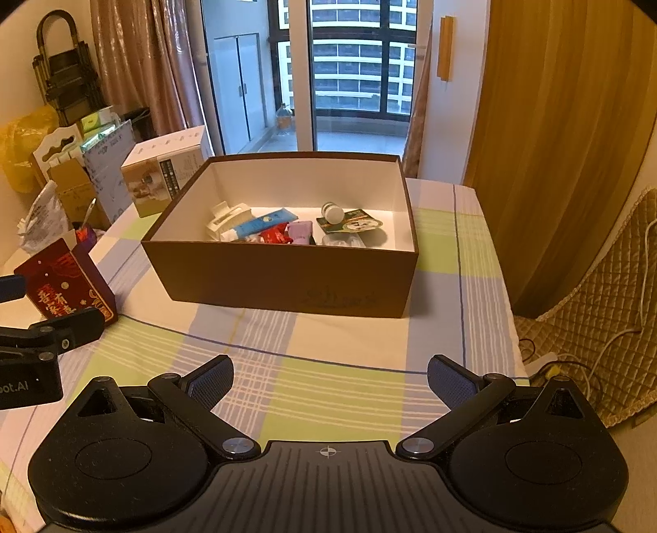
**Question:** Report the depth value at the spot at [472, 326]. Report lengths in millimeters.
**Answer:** 378 mm

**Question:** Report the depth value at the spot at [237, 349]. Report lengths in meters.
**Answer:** 0.371 m

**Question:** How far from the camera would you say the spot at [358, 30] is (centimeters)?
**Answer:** 224.8 cm

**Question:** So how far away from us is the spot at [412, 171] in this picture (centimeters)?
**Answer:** 140.7 cm

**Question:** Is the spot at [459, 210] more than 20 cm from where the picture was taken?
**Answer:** Yep

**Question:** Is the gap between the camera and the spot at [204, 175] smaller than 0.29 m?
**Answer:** Nope

